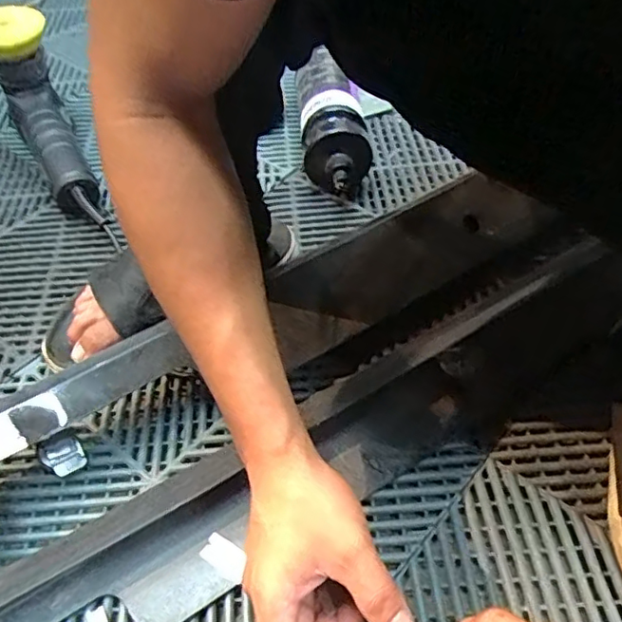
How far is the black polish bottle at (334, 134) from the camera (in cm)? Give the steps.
Edge pixels: (327, 51), (341, 200)
Actual size ≈ 18.7 cm
Apparent size = √((341 − 327)² + (200 − 51)²) = 150 px
Focal length ≈ 590 px
Depth = focal length × actual size / apparent size = 590 × 18.7 / 150 = 73.6 cm
